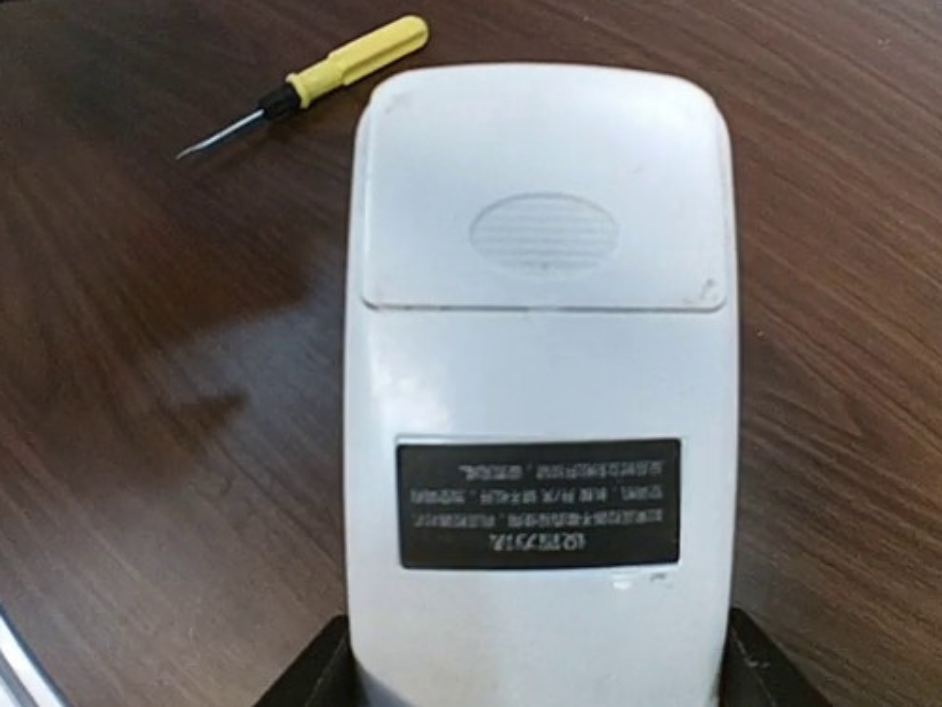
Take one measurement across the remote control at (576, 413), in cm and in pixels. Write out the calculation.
True span ≈ 5.1 cm
Endpoints: (343, 413), (737, 413)
Span in the image = 737 - 343 = 394 px
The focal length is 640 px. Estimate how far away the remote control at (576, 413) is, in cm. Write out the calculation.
Depth = focal length · true span / span in the image = 640 · 5.1 / 394 = 8.3 cm
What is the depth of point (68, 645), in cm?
17.1
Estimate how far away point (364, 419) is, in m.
0.078
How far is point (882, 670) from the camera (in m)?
0.183
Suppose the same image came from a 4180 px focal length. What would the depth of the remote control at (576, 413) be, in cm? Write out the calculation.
Depth = focal length · true span / span in the image = 4180 · 5.1 / 394 = 54.1 cm
